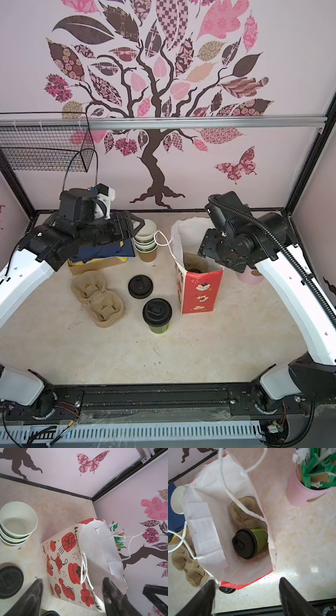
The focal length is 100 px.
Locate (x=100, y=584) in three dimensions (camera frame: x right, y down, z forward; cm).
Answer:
(5.1, 15.9, 33.3)

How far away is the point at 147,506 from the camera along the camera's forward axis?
2.073ft

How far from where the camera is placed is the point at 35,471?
453 millimetres

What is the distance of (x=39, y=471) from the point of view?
18.18 inches

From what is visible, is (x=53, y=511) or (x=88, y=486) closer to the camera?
(x=53, y=511)

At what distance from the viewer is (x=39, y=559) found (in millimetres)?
390

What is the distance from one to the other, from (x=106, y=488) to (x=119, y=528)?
30.5 centimetres

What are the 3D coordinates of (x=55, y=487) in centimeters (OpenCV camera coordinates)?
(-18.6, -26.6, 59.9)

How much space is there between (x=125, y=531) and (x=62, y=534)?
0.56m

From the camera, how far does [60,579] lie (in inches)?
12.74

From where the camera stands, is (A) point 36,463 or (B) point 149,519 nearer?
(A) point 36,463

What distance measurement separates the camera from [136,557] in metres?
0.69

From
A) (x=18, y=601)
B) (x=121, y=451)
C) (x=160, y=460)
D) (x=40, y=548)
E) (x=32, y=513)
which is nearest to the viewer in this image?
(x=18, y=601)

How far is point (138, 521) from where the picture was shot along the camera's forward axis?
0.67m

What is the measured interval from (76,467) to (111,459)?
204mm

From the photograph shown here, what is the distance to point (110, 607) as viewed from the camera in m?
0.09

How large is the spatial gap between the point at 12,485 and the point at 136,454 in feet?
2.23

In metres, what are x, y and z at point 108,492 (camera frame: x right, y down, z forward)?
(0.186, -0.293, 0.787)

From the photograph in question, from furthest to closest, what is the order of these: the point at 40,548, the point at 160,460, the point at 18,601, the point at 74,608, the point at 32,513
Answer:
the point at 160,460 > the point at 74,608 > the point at 40,548 > the point at 32,513 > the point at 18,601

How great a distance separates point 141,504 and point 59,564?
1.997 feet

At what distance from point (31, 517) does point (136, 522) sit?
0.64 meters

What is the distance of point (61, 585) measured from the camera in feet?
1.07

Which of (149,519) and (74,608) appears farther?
(149,519)
